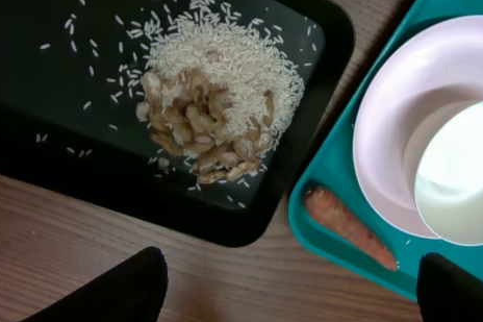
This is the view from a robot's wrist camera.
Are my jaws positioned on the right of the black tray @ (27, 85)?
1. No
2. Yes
2. Yes
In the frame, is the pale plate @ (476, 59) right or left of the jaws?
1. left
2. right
2. right
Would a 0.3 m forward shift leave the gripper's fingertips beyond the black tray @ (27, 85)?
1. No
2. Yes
2. Yes
